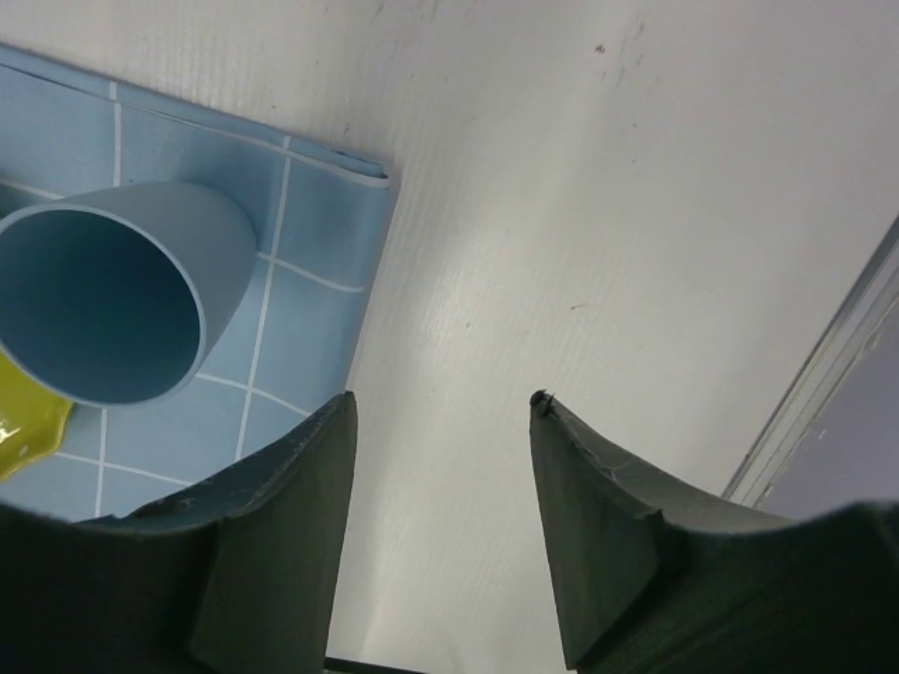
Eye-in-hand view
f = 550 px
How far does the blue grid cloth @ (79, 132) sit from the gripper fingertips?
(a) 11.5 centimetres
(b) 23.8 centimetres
(b)
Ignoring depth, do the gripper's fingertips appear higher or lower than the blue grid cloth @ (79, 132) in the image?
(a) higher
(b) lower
(b)
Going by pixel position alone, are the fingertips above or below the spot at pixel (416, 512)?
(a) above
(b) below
(a)
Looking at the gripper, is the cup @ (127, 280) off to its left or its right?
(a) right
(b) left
(b)
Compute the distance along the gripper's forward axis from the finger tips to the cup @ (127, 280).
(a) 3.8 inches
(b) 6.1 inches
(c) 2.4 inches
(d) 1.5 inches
(a)
